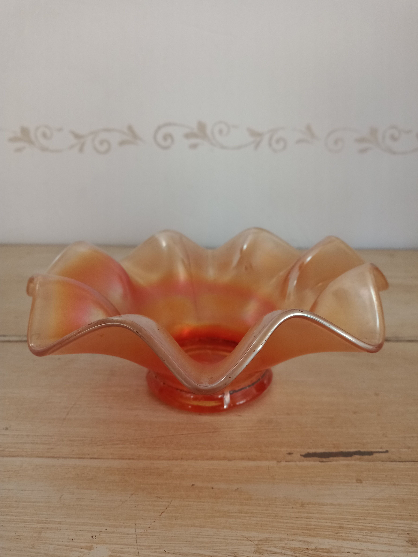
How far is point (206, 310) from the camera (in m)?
0.231
